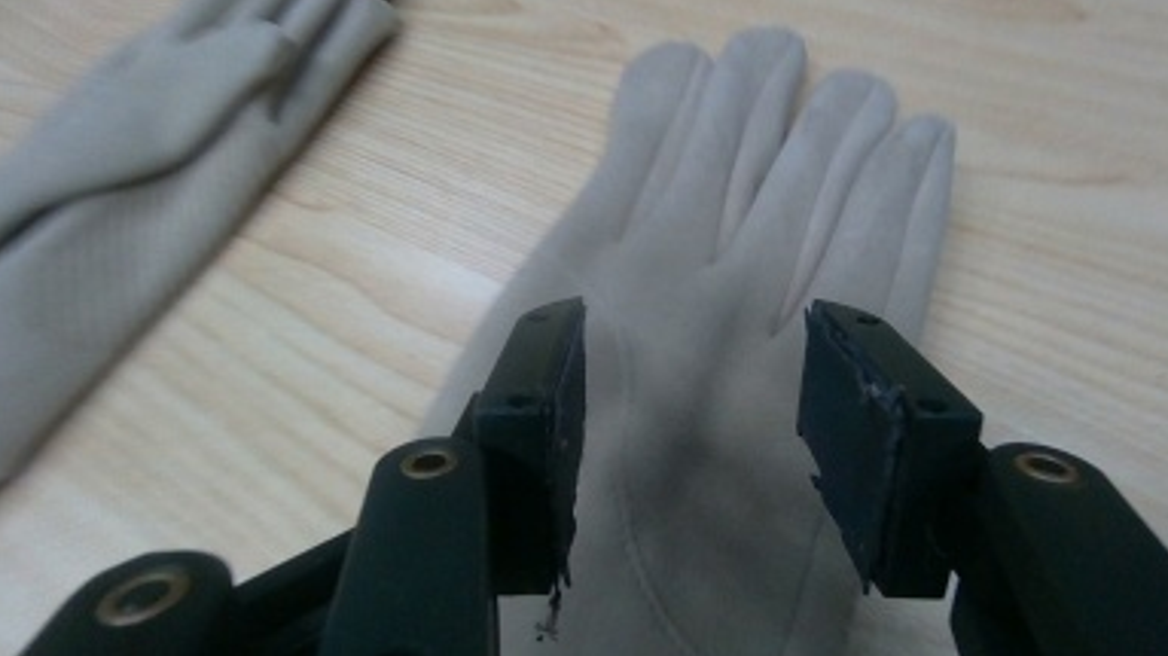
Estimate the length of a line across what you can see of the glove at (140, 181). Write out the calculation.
Real size: about 5.8 cm
Opposite edges: (60, 108), (215, 250)
Apparent size = sqrt((215 - 60)^2 + (250 - 108)^2) = 210 px
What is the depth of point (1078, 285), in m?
0.152
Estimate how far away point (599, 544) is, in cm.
9.9
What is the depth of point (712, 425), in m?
0.107
